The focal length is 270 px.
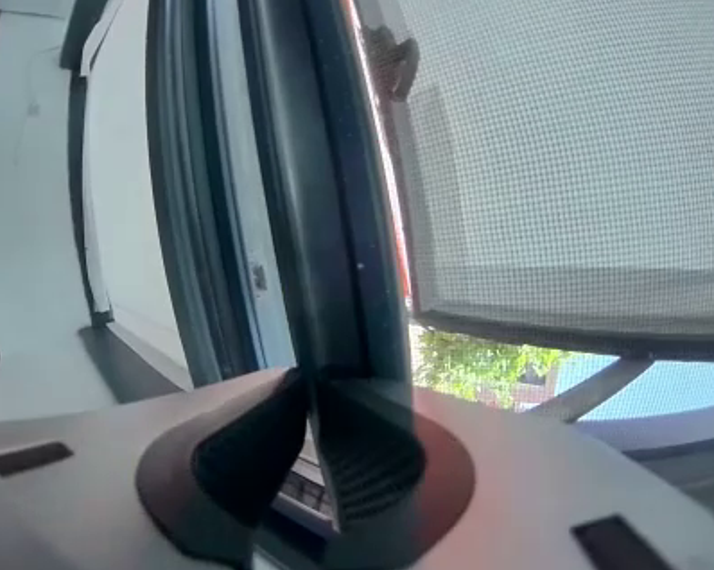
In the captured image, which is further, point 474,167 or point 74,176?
point 74,176

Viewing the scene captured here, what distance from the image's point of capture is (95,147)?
45.4 centimetres

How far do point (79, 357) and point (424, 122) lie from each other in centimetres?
86.2

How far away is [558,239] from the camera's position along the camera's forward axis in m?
0.282

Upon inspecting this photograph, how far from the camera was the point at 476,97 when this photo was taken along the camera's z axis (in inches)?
11.40

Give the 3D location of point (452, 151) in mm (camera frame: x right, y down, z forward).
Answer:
(138, -179, 341)

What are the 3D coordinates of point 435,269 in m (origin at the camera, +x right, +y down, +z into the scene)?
(0.119, -0.021, 0.413)

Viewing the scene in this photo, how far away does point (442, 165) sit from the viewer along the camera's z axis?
0.360 meters

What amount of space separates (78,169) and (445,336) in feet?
3.489

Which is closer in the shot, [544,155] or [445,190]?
[544,155]

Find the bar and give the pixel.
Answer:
[296, 103]

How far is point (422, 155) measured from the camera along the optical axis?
37.6 centimetres

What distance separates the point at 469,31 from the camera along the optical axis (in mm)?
254

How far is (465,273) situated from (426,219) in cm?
9.7

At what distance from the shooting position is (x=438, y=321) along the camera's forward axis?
39.6 centimetres

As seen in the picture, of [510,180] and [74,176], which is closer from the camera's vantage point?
[510,180]

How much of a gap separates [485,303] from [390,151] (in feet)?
0.815

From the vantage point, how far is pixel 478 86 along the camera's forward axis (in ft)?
0.926
